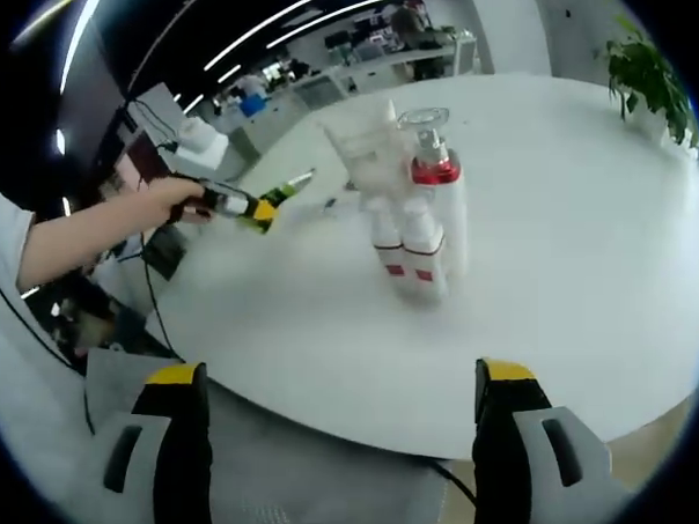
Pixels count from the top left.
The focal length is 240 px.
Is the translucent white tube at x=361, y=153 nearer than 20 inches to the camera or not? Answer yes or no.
Yes
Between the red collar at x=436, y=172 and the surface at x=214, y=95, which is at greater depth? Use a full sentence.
As for the red collar at x=436, y=172 and the surface at x=214, y=95, the farther away is the surface at x=214, y=95.
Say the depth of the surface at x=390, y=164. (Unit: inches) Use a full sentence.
The surface at x=390, y=164 appears at a camera distance of 7.3 inches.
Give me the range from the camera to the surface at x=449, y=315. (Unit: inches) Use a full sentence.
From the lens, the surface at x=449, y=315 is about 8.8 inches away.
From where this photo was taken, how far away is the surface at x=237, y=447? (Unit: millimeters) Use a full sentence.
From the lens, the surface at x=237, y=447 is about 200 millimeters away.
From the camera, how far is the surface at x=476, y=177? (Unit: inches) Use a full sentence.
Seen from the camera, the surface at x=476, y=177 lies at a depth of 12.9 inches.
